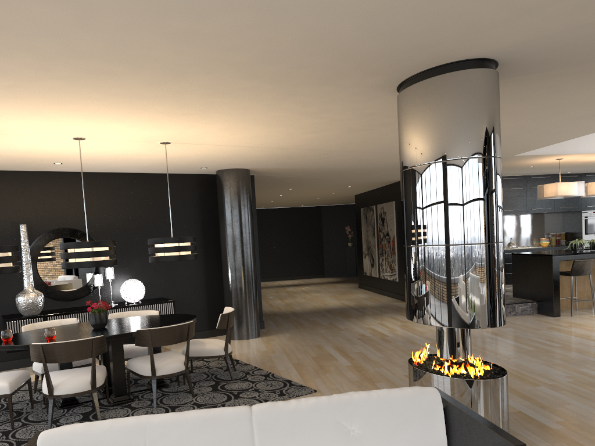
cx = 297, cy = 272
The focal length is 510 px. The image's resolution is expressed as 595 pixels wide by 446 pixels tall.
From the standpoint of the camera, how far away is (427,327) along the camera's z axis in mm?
8464

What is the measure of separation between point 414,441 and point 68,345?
327cm

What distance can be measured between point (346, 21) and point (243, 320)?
19.7 feet

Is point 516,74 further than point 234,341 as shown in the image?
No

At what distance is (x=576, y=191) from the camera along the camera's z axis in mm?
8980

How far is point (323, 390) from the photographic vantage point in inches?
210

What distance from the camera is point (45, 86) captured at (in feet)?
11.6

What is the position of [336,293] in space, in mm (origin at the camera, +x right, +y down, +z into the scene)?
(1061, 589, 14081)

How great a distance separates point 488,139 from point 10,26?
115 inches

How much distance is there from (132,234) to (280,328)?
2989 mm

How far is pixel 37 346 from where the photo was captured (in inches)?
176

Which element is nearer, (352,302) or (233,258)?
(233,258)

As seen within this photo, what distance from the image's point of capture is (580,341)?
269 inches

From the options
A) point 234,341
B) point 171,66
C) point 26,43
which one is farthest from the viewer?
point 234,341

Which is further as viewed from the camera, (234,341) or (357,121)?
(234,341)

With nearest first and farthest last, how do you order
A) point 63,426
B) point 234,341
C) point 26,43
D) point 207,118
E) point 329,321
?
point 63,426
point 26,43
point 207,118
point 234,341
point 329,321

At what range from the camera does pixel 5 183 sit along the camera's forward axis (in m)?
7.00

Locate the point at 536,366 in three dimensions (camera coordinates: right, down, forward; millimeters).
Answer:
(2699, 1062, 5791)

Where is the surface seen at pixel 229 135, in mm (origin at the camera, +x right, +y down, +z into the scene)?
(-732, -1471, 5502)

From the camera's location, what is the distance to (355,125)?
5.39m

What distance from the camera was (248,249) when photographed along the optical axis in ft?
27.0

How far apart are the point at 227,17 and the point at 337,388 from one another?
381 centimetres

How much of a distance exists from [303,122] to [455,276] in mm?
2380
